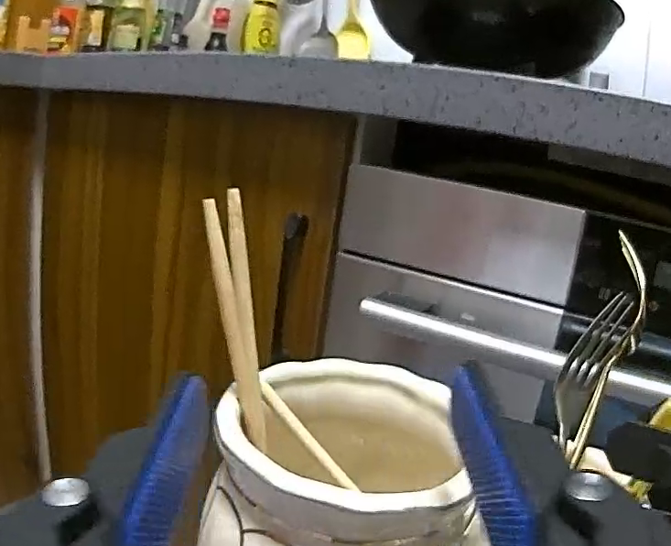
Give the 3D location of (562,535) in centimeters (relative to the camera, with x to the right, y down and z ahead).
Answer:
(3.3, 3.8, 7.1)

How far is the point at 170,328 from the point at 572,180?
45.0 cm

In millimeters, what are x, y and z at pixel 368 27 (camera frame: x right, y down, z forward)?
(66, -480, 1035)

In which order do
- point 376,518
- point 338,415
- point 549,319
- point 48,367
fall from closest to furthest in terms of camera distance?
point 376,518 → point 338,415 → point 549,319 → point 48,367

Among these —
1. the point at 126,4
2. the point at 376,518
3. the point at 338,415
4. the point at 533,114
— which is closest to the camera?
the point at 376,518

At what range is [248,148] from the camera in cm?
52.2

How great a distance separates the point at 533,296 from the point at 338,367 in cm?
26.1

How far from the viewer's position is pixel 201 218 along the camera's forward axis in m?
0.564

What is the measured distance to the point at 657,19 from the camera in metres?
0.772

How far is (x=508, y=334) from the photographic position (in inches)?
16.83

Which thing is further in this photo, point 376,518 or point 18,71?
point 18,71

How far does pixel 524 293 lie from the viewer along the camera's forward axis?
1.366ft

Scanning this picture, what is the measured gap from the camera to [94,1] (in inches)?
35.43

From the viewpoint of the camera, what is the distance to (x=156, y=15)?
998 mm

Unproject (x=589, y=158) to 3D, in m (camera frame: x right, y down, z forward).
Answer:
(0.237, -0.103, 0.478)

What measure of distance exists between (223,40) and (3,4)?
0.465 m

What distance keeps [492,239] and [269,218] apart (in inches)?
8.22

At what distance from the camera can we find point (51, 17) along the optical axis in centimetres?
96.3

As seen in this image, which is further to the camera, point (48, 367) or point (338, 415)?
point (48, 367)

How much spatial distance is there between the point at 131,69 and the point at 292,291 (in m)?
0.297

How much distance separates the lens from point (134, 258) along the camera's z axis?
626 mm

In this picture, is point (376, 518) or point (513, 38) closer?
point (376, 518)

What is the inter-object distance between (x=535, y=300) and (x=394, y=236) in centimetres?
12.8
